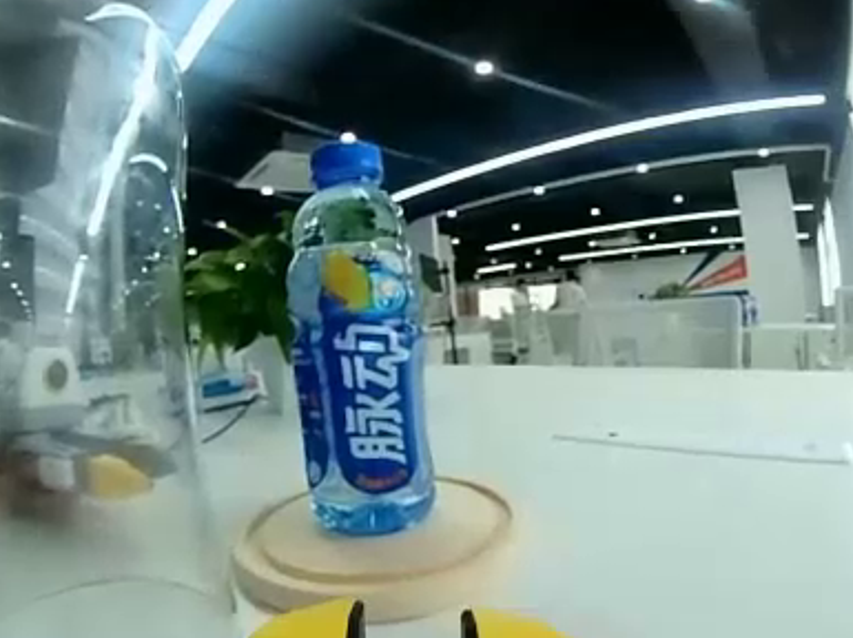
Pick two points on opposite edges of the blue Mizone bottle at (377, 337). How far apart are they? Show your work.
Physical span ≈ 6.3 cm
Edge pixels: (296, 344), (422, 334)
Apparent span = √((422 − 296)² + (344 − 334)²) = 126 px
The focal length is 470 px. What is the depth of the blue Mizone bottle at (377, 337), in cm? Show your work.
Depth = focal length × physical span / apparent span = 470 × 6.3 / 126 = 23.5 cm
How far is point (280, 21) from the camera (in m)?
2.146
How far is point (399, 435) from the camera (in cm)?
23.3
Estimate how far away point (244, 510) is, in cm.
31.9
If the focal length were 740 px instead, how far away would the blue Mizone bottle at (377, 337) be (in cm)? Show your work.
Depth = focal length × physical span / apparent span = 740 × 6.3 / 126 = 37.0 cm
